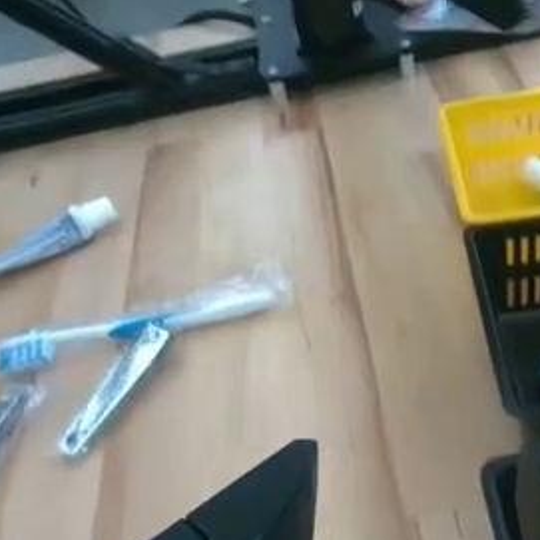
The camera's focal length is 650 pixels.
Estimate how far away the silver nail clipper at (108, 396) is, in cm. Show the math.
Physical span ≈ 8.0 cm
Opposite edges: (64, 454), (162, 329)
Span in pixels = sqrt((162 - 64)^2 + (454 - 329)^2) = 159 px
Depth = focal length * physical span / span in pixels = 650 * 8.0 / 159 = 32.7 cm
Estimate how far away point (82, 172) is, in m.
0.49
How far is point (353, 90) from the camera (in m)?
0.52
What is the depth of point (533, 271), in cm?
32.0
